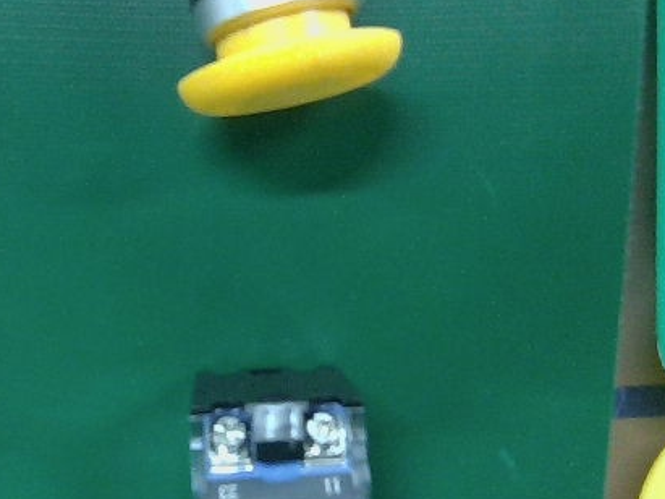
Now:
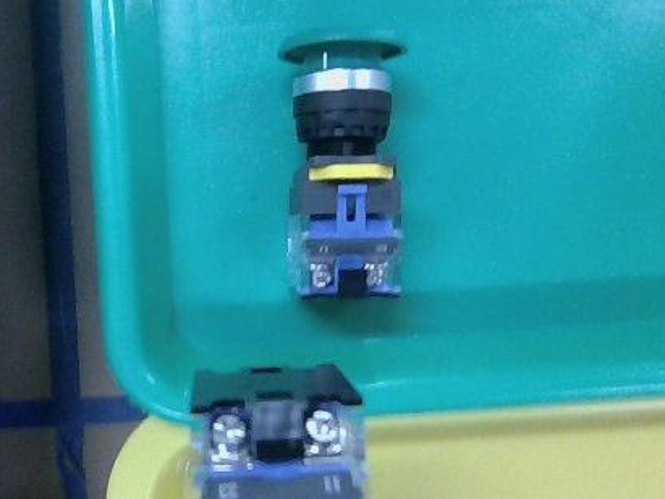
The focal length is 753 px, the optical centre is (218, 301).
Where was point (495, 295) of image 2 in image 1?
out of view
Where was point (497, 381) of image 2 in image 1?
out of view
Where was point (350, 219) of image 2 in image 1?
out of view
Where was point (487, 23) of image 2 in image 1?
out of view
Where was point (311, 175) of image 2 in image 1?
out of view
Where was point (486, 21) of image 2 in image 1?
out of view
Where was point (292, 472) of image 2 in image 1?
moved
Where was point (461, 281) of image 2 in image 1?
out of view
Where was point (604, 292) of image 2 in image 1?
out of view
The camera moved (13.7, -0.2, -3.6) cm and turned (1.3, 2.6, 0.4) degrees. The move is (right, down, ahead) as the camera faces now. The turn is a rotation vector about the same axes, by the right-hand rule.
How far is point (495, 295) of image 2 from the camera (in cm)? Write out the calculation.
Match in image 1: out of view, so can't triangulate
Depth ≈ 25.7 cm
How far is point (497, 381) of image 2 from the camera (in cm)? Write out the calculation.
Match in image 1: out of view, so can't triangulate
Depth ≈ 23.3 cm
